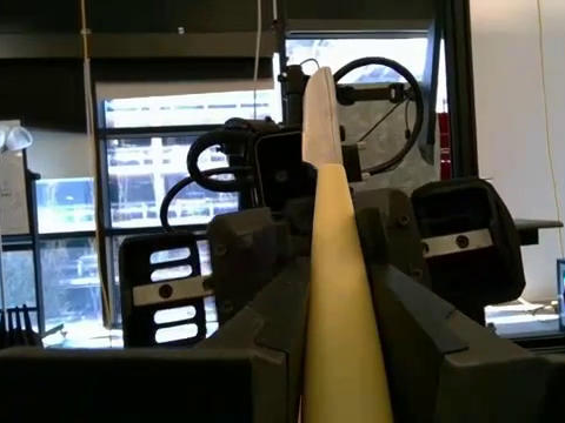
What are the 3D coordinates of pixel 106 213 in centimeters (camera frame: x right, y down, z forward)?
(-142.1, 1.5, 316.0)

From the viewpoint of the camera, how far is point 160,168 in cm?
320.6

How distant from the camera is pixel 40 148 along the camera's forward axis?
304.8 cm

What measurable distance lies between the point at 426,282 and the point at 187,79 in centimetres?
336.7

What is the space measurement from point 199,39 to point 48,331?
263.4cm

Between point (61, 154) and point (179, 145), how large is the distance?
35.27 inches

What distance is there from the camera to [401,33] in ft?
10.427

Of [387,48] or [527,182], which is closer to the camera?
[527,182]

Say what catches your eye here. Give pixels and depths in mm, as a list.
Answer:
- cream handle (336, 306): 90 mm

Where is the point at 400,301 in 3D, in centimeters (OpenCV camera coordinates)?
(2.4, 1.8, 7.6)

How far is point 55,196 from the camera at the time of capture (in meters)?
3.077

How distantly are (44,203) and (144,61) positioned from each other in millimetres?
1382

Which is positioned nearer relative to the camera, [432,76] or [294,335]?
[294,335]

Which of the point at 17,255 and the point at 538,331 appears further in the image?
the point at 17,255

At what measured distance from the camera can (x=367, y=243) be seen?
0.359ft

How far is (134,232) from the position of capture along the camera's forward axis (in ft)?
10.456

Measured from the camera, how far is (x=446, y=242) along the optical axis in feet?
0.593

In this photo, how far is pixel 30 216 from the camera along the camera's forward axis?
2.969 meters
